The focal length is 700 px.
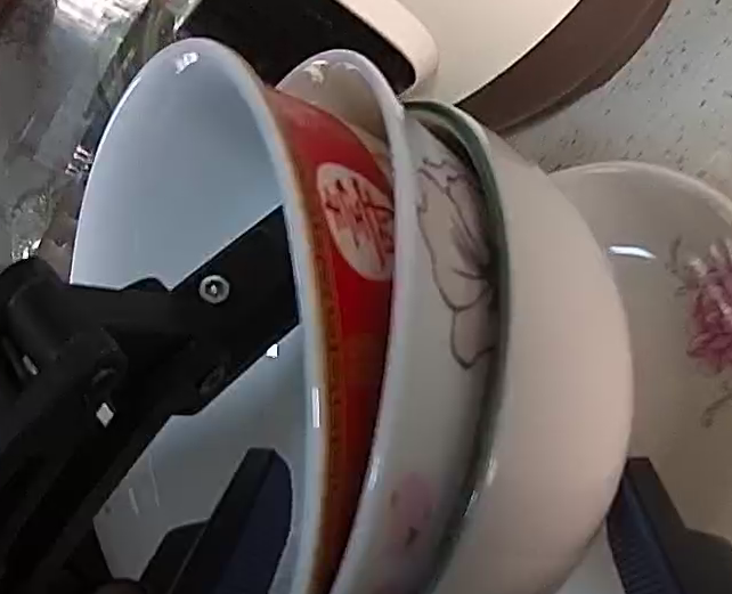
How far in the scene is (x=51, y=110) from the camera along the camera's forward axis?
17.11 inches

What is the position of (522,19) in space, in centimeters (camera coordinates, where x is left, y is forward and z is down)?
(-4.7, 20.0, -8.6)

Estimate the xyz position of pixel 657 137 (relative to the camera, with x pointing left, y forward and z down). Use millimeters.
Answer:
(-103, 229, -57)

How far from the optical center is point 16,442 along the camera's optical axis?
0.070m

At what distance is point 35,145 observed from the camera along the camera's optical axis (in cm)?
43.0

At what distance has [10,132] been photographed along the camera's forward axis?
16.52 inches

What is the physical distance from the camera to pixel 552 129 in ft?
0.931

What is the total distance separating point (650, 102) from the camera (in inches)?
9.46

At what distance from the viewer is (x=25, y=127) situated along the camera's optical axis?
0.425 m

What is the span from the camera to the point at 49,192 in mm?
436

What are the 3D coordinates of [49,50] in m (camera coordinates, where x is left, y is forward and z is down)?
(0.222, 0.428, -0.167)

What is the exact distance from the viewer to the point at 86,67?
445 mm
